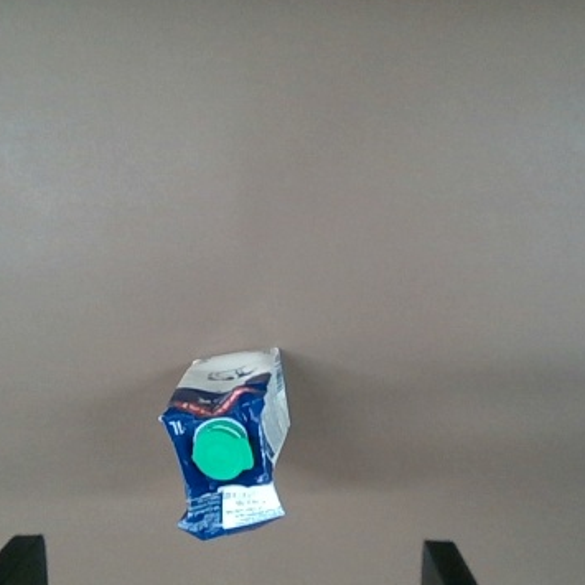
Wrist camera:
Side to side, the width of the green cap is about 33 millimeters.
The green cap lies at roughly 353 millimeters from the camera.
